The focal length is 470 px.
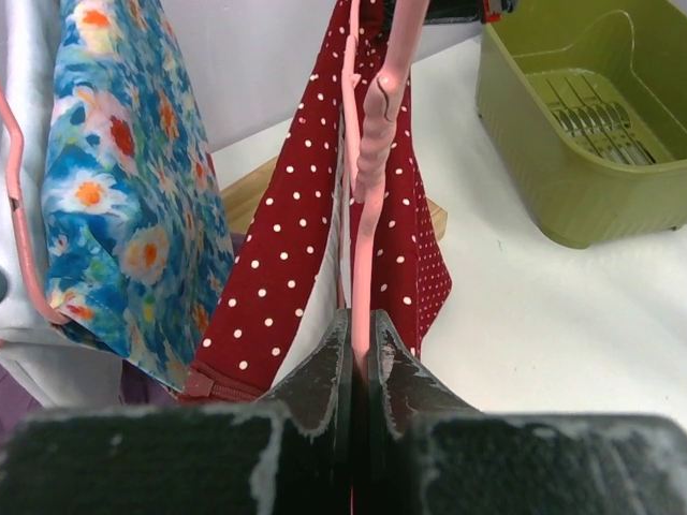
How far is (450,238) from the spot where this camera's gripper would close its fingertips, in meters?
0.49

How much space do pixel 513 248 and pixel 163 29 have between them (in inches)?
18.36

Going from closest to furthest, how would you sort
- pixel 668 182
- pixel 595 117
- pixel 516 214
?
1. pixel 668 182
2. pixel 516 214
3. pixel 595 117

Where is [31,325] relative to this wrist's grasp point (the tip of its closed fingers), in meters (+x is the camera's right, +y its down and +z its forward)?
(-0.134, 0.009, 0.047)

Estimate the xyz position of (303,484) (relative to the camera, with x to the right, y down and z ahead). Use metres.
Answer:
(-0.003, 0.020, 0.041)

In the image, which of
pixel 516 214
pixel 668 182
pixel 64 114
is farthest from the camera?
pixel 516 214

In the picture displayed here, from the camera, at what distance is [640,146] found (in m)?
0.68

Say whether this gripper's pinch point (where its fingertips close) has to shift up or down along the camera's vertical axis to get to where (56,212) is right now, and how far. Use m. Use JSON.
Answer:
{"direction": "up", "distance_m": 0.038}

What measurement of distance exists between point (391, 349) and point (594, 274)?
1.854ft

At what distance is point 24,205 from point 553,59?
79.6cm

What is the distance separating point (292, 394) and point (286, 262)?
0.12 m

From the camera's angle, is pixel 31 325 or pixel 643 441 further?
pixel 31 325

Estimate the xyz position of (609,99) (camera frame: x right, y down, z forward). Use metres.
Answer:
(0.436, -0.260, 0.733)

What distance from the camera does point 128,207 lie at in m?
0.23

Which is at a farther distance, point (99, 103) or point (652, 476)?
point (99, 103)

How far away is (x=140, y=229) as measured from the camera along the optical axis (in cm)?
23.1

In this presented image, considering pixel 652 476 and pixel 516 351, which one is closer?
pixel 652 476

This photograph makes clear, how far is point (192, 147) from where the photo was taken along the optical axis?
0.38 meters

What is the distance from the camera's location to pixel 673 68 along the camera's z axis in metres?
0.63

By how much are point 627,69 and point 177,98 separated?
0.70 m

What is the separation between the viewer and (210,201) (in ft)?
1.29

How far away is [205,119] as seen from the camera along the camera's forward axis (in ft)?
2.27

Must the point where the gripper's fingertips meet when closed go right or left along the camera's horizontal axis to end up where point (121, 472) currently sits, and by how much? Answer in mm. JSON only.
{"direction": "left", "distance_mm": 21}

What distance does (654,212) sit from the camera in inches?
20.82

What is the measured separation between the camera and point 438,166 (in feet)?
2.28

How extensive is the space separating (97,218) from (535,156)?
0.51 meters

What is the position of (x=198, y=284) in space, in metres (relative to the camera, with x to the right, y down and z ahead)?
(-0.097, 0.018, 0.317)
